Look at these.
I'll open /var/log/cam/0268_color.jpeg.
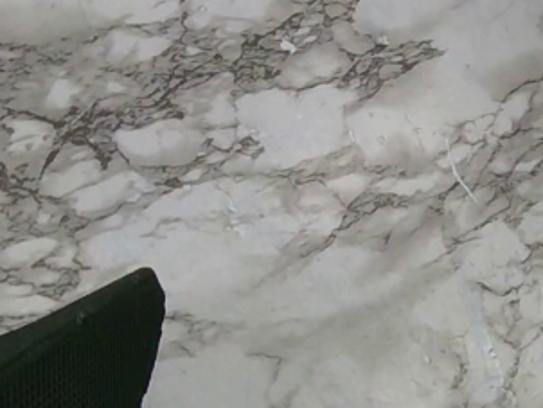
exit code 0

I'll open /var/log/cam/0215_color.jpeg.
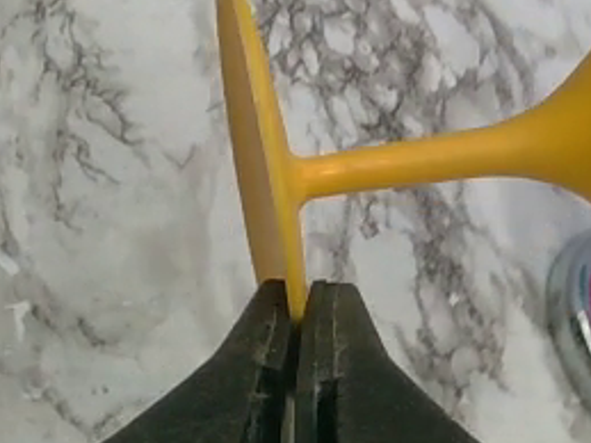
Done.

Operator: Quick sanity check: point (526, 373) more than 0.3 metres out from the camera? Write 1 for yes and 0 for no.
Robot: 1
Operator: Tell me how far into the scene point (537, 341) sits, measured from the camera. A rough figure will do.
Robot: Roughly 0.49 metres
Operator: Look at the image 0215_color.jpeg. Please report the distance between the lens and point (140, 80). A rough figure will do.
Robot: Roughly 0.45 metres
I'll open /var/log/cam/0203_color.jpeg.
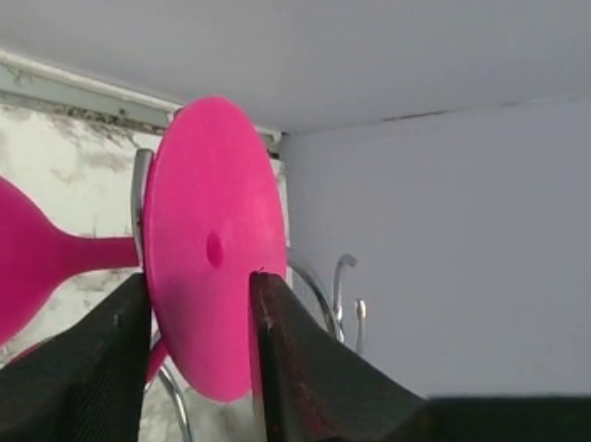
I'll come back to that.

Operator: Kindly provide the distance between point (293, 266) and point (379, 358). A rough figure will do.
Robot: Roughly 0.17 metres
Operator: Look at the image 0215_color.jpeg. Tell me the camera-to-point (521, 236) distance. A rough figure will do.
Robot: Roughly 0.52 metres
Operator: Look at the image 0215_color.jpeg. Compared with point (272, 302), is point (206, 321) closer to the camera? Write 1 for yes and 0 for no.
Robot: 0
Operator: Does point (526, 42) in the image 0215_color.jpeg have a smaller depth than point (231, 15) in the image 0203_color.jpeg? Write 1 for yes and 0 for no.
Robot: 0
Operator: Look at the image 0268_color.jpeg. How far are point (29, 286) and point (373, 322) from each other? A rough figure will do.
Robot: Roughly 0.16 metres
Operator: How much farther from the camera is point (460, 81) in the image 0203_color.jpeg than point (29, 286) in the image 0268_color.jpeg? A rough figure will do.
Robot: 0.35 metres
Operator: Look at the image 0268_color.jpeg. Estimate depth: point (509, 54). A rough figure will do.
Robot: Roughly 0.40 metres
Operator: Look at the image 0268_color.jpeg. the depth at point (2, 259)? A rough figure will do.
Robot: Roughly 0.32 metres
